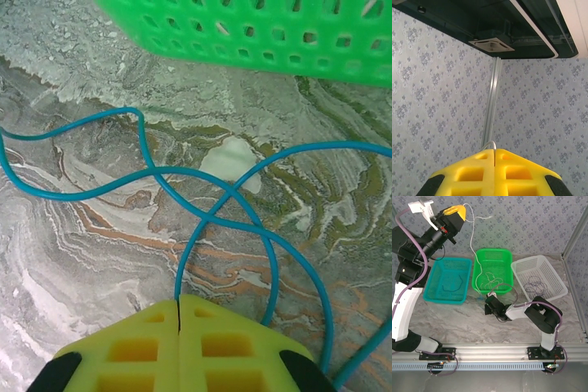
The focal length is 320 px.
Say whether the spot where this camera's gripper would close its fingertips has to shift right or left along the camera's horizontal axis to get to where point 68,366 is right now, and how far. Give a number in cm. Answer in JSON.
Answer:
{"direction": "left", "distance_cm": 1.9}

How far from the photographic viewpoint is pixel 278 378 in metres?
0.056

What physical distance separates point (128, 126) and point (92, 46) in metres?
0.041

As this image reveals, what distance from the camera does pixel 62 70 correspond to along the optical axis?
12.1 centimetres

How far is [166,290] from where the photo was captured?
0.090m

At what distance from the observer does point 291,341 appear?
0.068 meters

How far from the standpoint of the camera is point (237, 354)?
71 mm

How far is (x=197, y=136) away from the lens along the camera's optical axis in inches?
3.95

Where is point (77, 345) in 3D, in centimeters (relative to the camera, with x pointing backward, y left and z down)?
(-6.6, 2.5, 3.2)

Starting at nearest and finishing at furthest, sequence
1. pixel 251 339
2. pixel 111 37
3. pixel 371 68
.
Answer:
pixel 251 339
pixel 371 68
pixel 111 37

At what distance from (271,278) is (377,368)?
1.15 inches

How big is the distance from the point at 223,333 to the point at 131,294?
32mm

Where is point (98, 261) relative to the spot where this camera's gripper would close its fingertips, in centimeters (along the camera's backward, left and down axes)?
(-0.3, 2.5, -1.5)

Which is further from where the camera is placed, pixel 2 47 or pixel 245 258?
pixel 2 47

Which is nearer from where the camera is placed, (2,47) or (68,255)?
(68,255)

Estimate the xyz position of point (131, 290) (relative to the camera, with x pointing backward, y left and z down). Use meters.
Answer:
(-0.092, 0.019, 0.028)

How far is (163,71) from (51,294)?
8.3cm

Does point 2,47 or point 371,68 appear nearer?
point 371,68

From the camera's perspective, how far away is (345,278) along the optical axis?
8.0 centimetres

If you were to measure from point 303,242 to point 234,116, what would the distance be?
0.043m

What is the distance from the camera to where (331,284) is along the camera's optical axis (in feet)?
0.264

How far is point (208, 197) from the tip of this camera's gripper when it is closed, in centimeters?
3.6

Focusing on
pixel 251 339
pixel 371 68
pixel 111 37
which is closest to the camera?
pixel 251 339

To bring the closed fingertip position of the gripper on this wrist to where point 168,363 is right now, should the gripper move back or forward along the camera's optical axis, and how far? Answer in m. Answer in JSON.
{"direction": "back", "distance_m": 0.033}

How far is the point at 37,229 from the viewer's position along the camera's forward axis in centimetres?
10.4

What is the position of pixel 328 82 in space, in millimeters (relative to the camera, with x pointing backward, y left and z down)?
(-97, -39, -34)
